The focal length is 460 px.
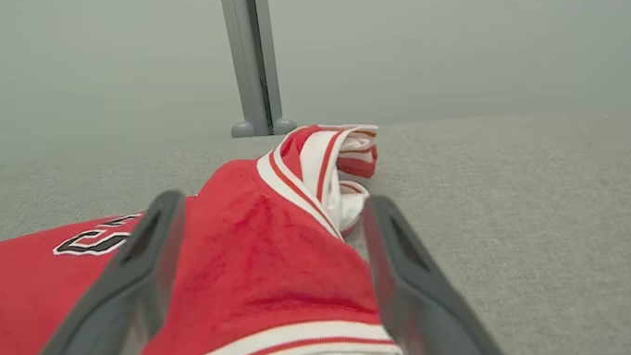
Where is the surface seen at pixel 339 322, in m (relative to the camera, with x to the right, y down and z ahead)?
(0.011, 0.067, 0.210)

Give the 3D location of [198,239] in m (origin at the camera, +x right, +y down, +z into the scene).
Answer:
(-0.062, 0.033, 0.236)

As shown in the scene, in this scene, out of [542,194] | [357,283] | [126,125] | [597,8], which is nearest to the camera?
[357,283]

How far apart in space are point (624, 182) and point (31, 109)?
81.2cm

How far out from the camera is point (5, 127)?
2.460 feet

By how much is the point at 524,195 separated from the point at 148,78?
1.901ft

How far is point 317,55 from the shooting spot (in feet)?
2.22

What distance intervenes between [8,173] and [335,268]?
38.4 centimetres

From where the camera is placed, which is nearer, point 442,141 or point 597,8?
point 442,141

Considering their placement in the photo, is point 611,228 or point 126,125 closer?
point 611,228

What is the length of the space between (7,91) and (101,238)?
2.031 feet

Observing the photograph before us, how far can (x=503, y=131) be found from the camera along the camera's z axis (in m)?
0.40

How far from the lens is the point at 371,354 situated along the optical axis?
197mm

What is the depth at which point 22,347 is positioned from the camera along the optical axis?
205mm

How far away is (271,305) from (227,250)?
0.125 feet

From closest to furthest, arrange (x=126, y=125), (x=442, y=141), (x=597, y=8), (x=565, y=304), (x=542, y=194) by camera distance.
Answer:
(x=565, y=304)
(x=542, y=194)
(x=442, y=141)
(x=597, y=8)
(x=126, y=125)

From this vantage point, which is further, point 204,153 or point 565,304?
point 204,153

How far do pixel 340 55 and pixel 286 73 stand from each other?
0.09m

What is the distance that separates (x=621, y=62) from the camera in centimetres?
66.5

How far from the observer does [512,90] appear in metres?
0.69

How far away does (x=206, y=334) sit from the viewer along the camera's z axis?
21.5 cm

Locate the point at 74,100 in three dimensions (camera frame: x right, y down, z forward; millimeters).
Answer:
(-398, -128, 720)

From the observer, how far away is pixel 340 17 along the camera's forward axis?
646 millimetres
